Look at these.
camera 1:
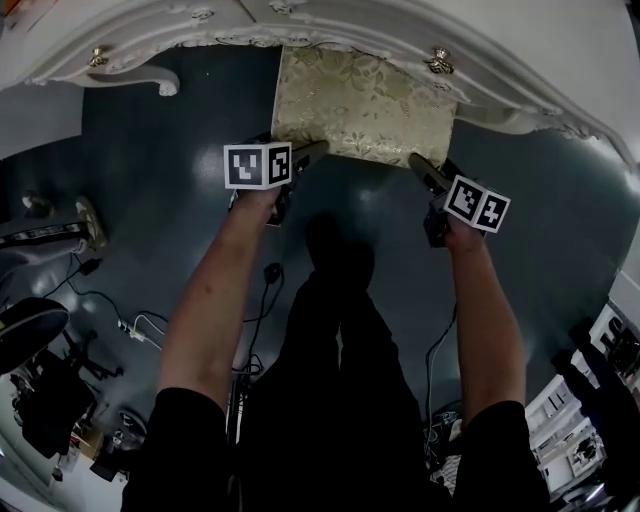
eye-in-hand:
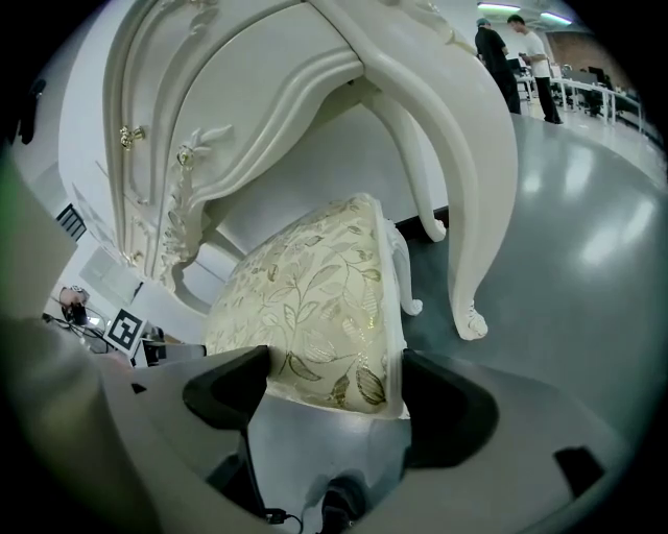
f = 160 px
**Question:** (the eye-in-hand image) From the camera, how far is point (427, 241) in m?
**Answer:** 0.554 m

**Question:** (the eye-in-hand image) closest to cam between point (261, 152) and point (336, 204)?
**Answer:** point (261, 152)

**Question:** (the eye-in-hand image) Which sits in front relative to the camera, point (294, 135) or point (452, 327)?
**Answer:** point (294, 135)

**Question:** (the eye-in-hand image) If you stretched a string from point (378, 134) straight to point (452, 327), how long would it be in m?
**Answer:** 0.598 m

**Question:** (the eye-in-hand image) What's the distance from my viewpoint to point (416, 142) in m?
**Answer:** 0.308 m

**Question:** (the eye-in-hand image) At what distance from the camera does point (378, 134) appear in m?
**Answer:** 0.378 m

